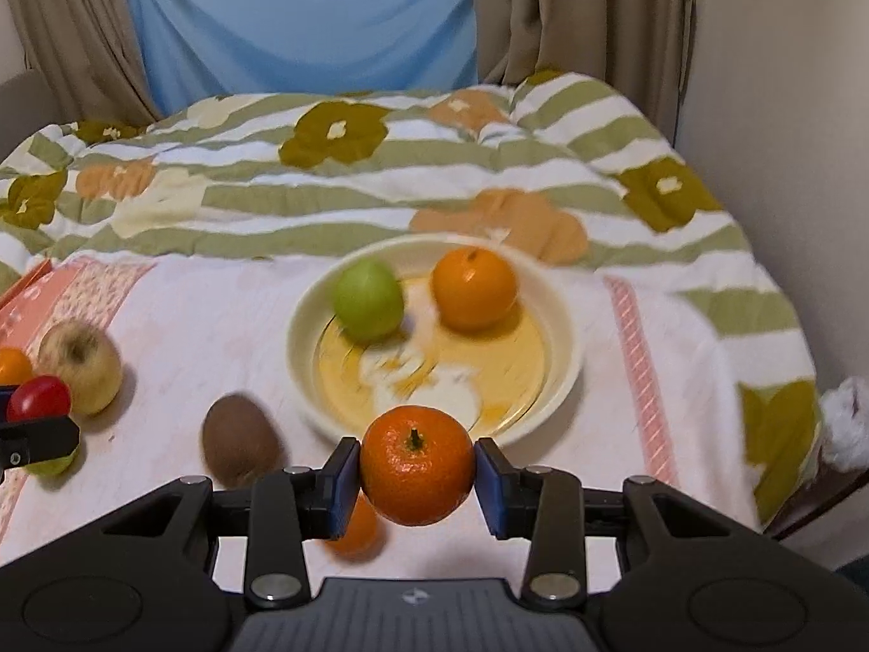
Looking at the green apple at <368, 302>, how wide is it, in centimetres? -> 5.0 centimetres
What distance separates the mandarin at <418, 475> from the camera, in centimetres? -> 12.1 centimetres
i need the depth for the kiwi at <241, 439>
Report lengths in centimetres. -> 25.8 centimetres
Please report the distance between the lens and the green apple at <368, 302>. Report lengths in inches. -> 12.3 inches
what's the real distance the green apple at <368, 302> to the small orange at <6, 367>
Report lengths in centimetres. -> 33.5 centimetres
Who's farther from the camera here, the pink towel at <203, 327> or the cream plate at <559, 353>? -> the pink towel
